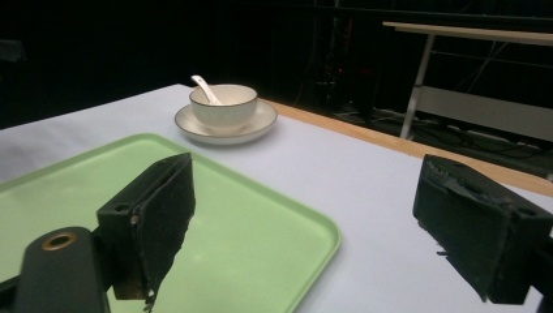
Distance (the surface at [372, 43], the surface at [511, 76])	33.3in
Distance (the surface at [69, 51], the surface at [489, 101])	72.2in
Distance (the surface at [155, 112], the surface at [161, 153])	7.2in
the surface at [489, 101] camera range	57.4in
